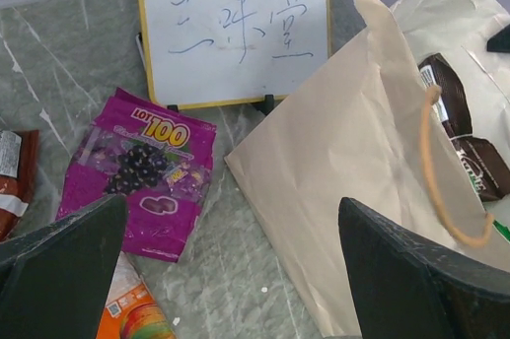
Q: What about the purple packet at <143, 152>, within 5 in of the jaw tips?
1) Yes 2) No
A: 2
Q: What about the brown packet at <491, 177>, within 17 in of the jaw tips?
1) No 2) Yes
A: 2
